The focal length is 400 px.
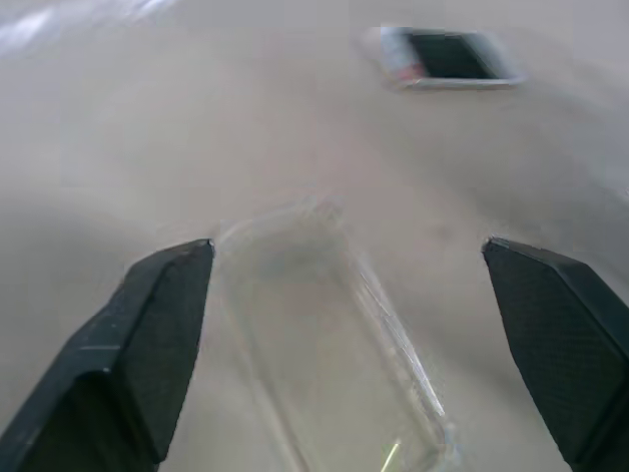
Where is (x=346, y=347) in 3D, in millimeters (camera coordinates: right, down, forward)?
(13, 45, 161)

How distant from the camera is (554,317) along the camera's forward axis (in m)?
0.071

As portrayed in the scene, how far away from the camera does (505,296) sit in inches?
3.59

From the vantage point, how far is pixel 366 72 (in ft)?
0.809

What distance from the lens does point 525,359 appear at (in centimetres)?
8.3

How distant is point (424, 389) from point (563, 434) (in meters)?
0.092

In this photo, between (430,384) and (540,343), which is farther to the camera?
(430,384)

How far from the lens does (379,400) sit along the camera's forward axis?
15.4 cm

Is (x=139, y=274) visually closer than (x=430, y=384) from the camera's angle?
Yes

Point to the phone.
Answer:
(449, 56)

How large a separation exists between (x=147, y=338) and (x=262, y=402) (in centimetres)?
8.7

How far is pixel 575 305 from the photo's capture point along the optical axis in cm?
6.5

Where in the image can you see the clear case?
(331, 347)

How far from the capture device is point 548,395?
74mm

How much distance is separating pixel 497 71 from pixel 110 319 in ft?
1.012

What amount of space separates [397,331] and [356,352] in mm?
20

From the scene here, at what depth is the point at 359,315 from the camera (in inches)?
6.65

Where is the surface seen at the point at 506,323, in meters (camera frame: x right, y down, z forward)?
(0.045, 0.021, 0.092)

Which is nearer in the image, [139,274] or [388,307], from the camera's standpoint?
[139,274]
